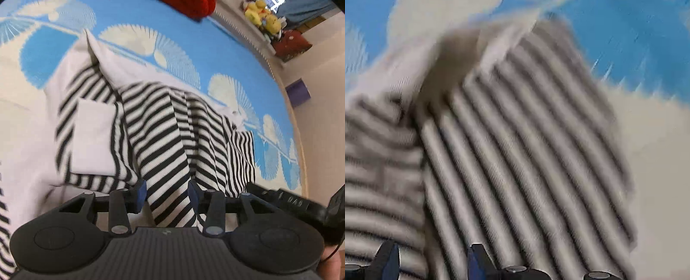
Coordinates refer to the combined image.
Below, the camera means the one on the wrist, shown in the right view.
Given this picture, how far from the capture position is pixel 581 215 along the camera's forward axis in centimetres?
23.2

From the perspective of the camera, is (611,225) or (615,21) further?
(615,21)

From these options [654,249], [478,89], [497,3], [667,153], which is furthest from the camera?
[497,3]

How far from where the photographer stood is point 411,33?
0.366 metres

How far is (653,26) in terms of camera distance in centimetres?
31.1

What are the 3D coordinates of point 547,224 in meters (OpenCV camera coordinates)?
(0.020, 0.053, 0.233)

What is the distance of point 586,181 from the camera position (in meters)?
0.242

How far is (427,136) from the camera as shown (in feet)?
0.901

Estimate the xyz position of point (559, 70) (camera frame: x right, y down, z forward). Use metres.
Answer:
(0.033, -0.052, 0.281)

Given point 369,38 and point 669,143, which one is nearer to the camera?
point 669,143

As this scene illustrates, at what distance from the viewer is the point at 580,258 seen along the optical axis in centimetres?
22.0

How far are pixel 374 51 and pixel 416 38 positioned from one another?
47 millimetres

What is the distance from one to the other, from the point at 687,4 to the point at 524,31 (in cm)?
16.2

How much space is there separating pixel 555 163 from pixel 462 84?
100mm

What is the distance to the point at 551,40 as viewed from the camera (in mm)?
291

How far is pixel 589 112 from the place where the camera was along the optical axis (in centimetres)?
26.5

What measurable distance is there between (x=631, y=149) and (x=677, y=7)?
0.160m
